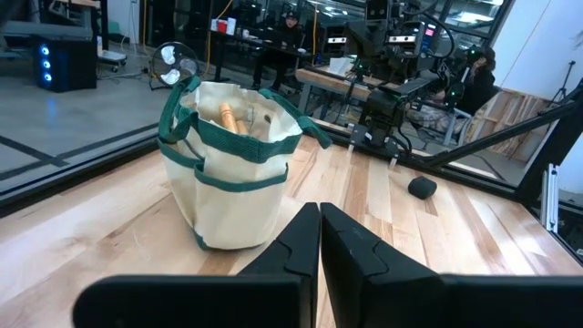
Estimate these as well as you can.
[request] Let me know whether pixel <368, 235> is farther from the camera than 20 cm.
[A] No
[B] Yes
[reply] A
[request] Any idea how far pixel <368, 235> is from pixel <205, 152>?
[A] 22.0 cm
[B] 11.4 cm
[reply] A
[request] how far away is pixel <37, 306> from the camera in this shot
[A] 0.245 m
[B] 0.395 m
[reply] A
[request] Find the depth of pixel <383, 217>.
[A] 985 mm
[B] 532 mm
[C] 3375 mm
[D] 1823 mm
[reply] B
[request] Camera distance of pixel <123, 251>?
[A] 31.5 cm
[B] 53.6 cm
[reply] A
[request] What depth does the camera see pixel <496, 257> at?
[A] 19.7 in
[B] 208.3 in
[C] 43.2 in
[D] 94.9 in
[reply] A
